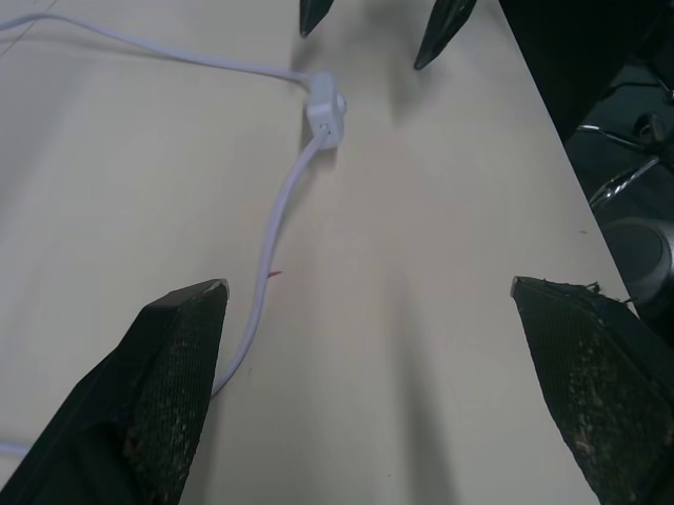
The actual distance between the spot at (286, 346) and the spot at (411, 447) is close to 0.066 metres.
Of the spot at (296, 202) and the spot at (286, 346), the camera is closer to the spot at (286, 346).
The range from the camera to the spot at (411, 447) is 0.162 metres.
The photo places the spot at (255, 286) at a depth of 0.198 metres.
